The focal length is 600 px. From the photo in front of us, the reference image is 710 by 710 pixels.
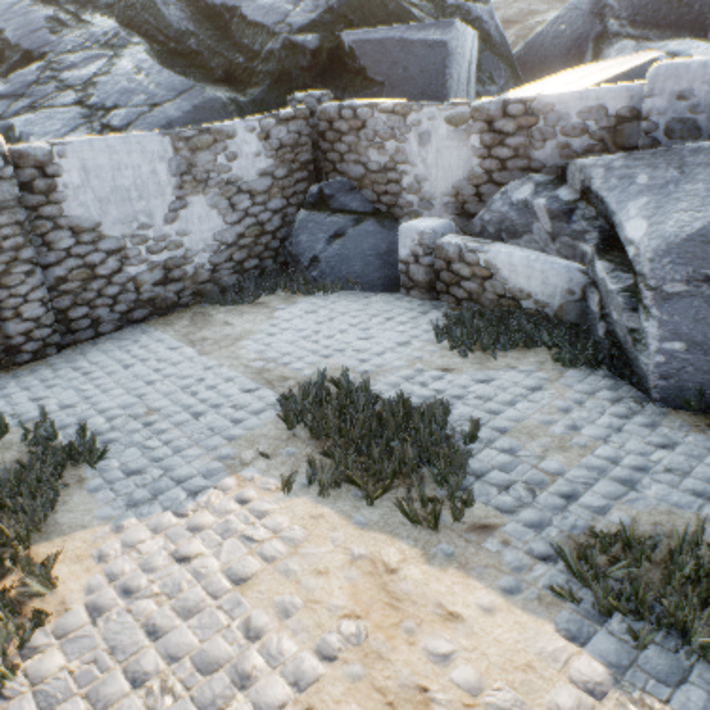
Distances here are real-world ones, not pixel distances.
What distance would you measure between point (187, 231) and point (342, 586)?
7169 mm

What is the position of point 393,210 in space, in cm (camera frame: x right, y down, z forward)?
(65, -259, 1073)

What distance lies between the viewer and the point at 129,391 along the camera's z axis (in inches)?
300

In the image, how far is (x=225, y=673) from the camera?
3964 mm

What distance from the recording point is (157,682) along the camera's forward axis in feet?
12.8

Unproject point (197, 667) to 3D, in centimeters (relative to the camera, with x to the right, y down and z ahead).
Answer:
(-106, 205, 401)

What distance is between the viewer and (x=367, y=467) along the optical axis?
5740 millimetres

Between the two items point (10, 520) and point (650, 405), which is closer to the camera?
point (10, 520)

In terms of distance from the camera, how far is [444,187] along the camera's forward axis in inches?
389

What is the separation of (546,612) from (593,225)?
504 centimetres

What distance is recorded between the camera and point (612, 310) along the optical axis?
23.8 ft

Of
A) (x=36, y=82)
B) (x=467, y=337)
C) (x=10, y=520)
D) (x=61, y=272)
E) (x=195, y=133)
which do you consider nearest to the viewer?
(x=10, y=520)

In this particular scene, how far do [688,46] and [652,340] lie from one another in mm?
10331

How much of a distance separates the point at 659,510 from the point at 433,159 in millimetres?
6535

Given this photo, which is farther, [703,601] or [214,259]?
[214,259]

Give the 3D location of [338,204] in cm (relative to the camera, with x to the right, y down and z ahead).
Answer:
(-33, -281, 1114)

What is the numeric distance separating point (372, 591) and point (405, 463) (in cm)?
152

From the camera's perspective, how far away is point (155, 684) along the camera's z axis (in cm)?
390

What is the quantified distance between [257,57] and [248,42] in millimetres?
596

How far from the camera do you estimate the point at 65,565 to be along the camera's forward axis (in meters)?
4.88

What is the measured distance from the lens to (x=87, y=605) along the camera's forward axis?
4.50m

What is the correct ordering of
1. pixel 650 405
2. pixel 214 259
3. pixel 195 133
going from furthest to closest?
pixel 214 259 → pixel 195 133 → pixel 650 405

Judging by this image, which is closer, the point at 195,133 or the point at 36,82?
the point at 195,133
